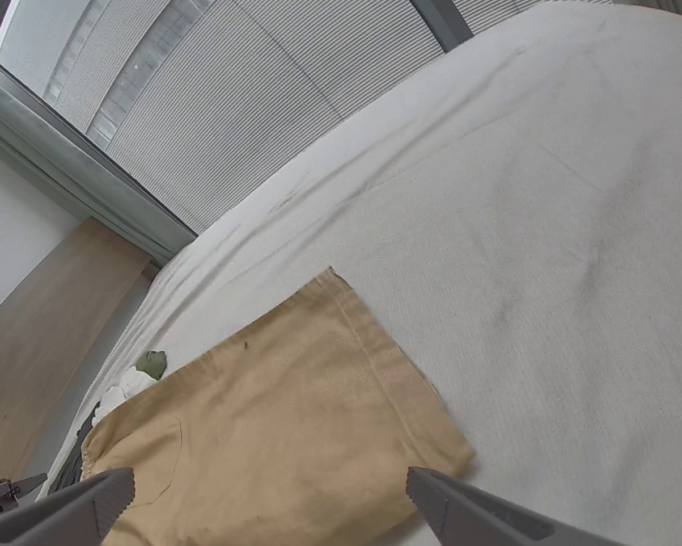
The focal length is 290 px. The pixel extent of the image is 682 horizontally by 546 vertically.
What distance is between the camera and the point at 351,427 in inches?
6.89

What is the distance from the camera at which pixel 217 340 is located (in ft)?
1.339

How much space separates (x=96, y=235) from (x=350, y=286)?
1.418 m

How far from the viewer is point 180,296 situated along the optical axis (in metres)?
0.726

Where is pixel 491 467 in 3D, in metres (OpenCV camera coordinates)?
(0.082, 0.092, 0.125)

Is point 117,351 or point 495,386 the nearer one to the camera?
point 495,386

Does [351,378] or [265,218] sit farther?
[265,218]

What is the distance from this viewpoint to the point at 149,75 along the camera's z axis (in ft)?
3.091

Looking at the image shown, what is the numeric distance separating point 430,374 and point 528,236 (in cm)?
13.2

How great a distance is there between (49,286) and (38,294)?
0.060 meters

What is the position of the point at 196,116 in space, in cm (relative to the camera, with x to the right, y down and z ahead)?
(-55.9, -67.4, 107.2)

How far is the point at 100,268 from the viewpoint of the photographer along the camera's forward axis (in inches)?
40.79

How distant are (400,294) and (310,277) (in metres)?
0.142

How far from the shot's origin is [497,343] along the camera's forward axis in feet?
0.575

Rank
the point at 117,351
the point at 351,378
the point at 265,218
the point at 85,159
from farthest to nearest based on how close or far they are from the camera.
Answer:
the point at 85,159 → the point at 117,351 → the point at 265,218 → the point at 351,378

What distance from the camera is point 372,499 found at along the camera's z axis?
0.427ft

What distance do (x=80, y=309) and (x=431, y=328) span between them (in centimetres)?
127.9

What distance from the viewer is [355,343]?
0.239m

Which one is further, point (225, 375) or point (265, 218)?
point (265, 218)

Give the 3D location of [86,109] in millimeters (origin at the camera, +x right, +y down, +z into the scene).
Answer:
(-1092, -824, 959)

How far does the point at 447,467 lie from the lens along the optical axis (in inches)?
4.97

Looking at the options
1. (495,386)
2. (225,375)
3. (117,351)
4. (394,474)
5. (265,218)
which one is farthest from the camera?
(117,351)

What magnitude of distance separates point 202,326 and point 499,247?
46.4 centimetres
